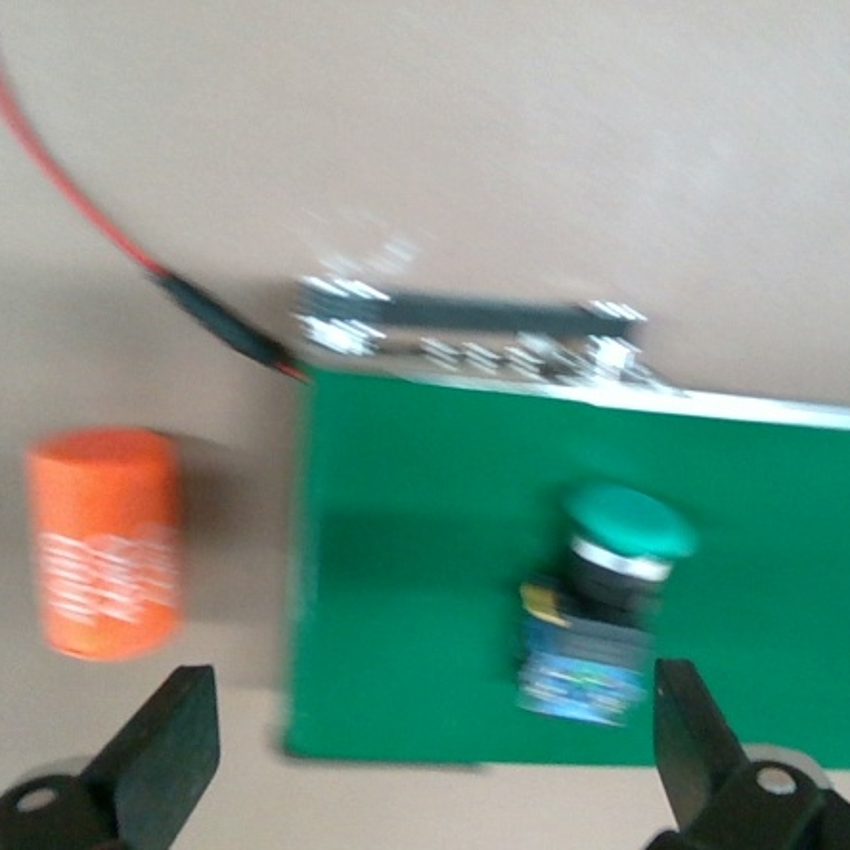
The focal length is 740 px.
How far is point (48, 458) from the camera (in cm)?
26.8
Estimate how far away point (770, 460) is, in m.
0.268
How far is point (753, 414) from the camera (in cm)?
26.5
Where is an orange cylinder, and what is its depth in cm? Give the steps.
Pixel: (104, 485)
Endpoints: (99, 429), (117, 658)
Size in pixels = √((117 - 99)² + (658 - 429)²) = 230 px
Real size ≈ 9.0 cm
Distance from the camera = focal length × real size / size in pixels = 740 × 9.0 / 230 = 29.0 cm
